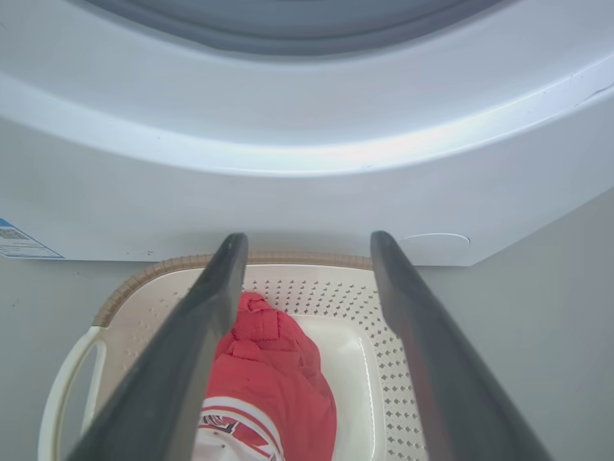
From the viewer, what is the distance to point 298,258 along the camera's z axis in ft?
0.954

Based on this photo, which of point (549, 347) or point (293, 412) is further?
point (549, 347)

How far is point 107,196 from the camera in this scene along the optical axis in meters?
0.253

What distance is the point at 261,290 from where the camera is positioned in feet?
1.107

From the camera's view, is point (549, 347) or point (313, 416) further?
point (549, 347)

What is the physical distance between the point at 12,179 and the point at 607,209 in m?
0.860

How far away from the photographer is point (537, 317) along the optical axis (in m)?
0.454

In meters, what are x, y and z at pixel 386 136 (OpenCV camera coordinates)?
(0.056, -0.066, 0.219)

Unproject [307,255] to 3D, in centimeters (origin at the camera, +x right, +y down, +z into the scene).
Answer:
(0.0, 2.3, 29.1)

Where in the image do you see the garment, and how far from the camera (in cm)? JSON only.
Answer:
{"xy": [272, 371], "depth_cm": 28.2}

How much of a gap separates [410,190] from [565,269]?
43.1 cm

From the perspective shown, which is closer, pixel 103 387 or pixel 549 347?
pixel 103 387

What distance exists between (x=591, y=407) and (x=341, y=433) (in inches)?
13.77

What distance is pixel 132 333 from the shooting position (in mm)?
284

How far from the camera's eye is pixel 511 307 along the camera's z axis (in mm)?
457

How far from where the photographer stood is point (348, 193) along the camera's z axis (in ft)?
0.827

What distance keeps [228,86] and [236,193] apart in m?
0.088

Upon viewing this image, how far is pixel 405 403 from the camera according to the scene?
0.320 metres
